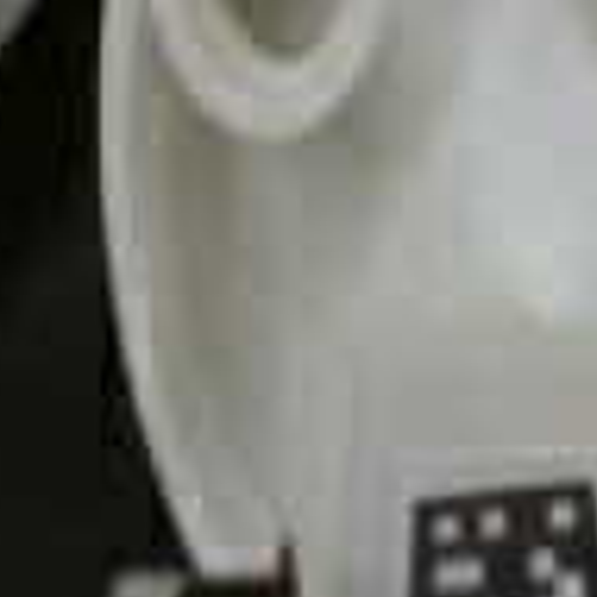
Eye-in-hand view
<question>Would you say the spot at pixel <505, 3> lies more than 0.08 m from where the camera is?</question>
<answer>yes</answer>
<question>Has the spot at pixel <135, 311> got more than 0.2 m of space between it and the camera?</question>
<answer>no</answer>
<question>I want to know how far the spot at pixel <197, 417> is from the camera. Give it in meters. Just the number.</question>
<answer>0.144</answer>
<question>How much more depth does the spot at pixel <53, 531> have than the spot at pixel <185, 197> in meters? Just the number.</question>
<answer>0.028</answer>
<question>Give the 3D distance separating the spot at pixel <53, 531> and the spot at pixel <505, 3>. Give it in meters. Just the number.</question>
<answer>0.088</answer>
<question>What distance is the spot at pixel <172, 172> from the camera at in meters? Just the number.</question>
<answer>0.143</answer>
